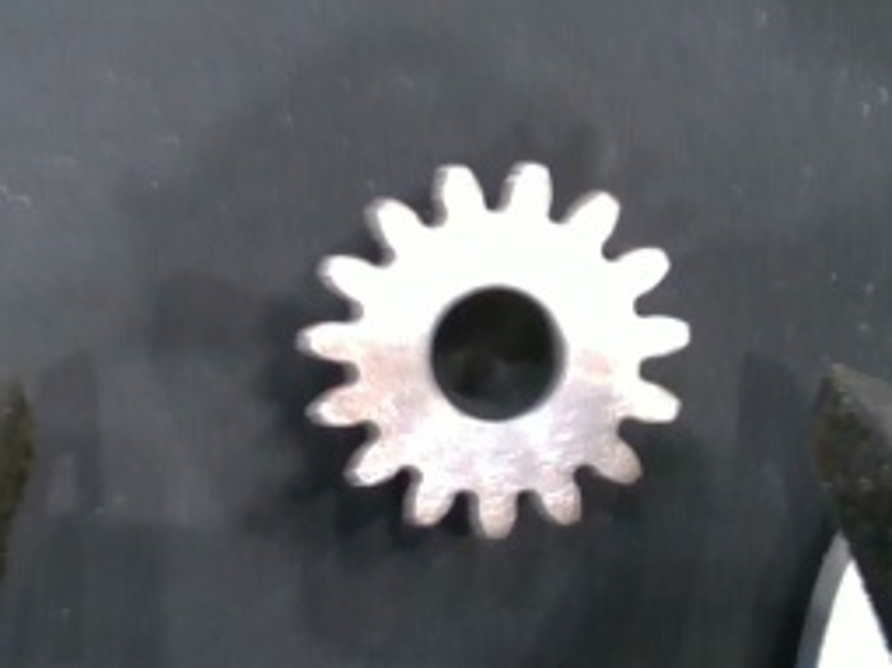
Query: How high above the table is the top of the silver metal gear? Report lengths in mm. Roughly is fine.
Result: 17 millimetres
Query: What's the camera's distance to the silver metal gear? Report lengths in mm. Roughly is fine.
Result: 129 millimetres
